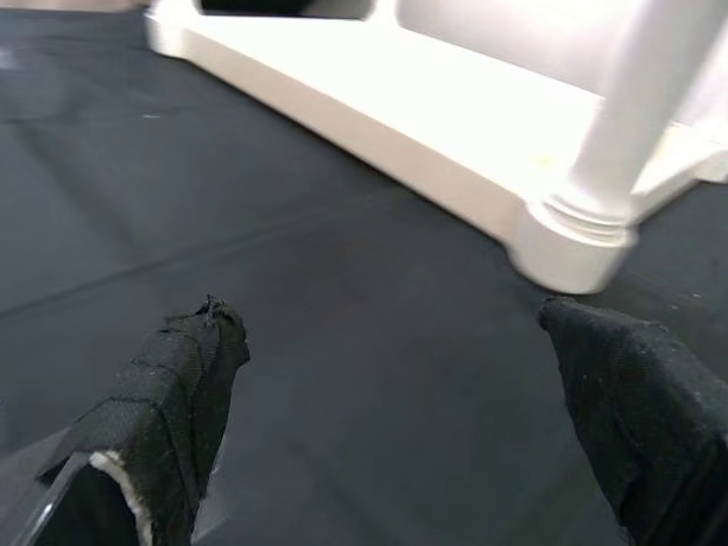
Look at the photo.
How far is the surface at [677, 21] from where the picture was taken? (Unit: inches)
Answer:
The surface at [677, 21] sits about 8.0 inches away.
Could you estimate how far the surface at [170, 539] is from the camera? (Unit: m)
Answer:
The camera is 0.066 meters from the surface at [170, 539].
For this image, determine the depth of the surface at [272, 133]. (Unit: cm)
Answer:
Somewhere near 36.2 centimeters.
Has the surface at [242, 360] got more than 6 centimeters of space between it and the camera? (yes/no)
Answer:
Yes.
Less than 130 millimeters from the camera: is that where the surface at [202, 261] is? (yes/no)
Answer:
No.
